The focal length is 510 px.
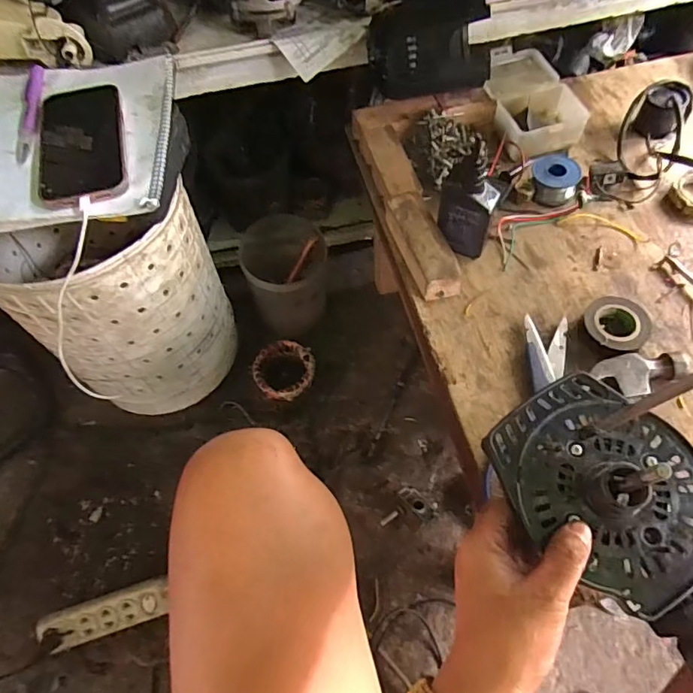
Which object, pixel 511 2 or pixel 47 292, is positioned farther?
pixel 511 2

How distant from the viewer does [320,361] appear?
2.925 ft

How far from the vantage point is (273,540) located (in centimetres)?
38.7

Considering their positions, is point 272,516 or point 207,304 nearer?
point 272,516

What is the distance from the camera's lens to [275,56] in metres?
0.647

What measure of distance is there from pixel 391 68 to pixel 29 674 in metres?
0.889

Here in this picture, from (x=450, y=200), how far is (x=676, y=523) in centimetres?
33.8

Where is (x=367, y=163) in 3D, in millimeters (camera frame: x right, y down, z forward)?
(26, -225, 626)

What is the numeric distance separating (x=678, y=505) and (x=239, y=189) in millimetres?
718

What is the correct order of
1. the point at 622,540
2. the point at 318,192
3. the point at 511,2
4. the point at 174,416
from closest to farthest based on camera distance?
the point at 622,540, the point at 511,2, the point at 174,416, the point at 318,192

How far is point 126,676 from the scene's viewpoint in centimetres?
65.6

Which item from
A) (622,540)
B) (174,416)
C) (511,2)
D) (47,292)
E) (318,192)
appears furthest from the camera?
(318,192)

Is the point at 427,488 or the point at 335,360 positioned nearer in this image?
the point at 427,488

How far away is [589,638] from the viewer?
0.656 metres

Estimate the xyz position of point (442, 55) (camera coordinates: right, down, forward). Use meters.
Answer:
(0.109, -0.330, 0.578)

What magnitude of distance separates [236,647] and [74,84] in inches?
23.68

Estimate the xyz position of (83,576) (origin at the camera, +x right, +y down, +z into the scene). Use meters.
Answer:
(-0.375, 0.326, 0.725)

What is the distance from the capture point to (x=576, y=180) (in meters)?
0.572

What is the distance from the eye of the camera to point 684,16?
88.0 centimetres

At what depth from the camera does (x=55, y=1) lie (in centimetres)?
58.7

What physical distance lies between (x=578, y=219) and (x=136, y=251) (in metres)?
0.487

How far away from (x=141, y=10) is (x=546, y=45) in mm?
650

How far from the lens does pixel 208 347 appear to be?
741mm
